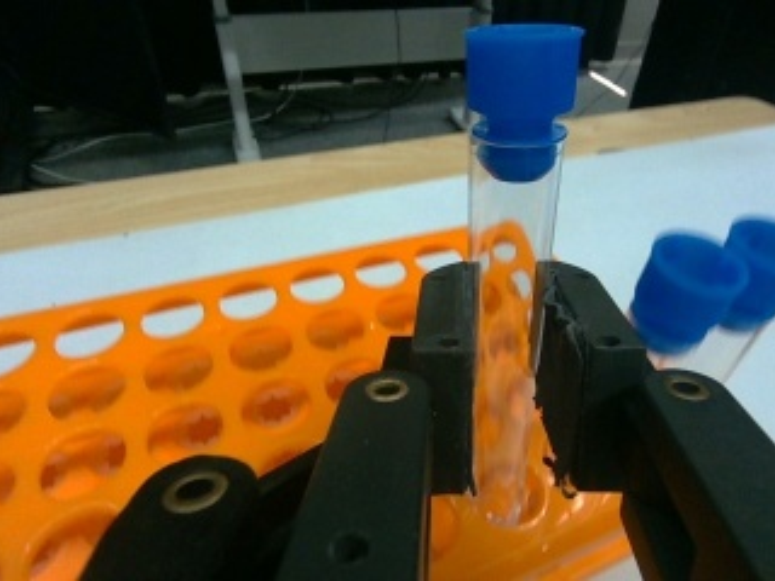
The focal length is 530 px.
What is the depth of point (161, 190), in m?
0.338
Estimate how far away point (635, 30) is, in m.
2.477
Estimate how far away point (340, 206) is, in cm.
30.3
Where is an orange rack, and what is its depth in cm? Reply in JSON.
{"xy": [100, 388], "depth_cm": 14.3}
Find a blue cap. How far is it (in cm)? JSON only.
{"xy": [691, 282], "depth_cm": 8.5}
